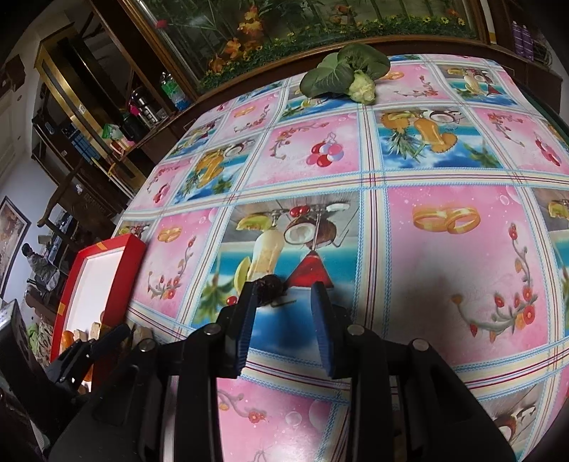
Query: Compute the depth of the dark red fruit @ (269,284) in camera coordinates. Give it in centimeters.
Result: Maybe 14.4 centimeters.
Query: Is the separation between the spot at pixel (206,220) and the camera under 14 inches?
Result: Yes.
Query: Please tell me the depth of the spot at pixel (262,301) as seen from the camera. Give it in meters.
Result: 0.139 meters.
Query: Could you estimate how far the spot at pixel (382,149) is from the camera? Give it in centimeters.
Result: Estimated at 18.1 centimeters.
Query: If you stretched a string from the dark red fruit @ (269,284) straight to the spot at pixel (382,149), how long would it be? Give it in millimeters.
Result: roughly 159 millimeters
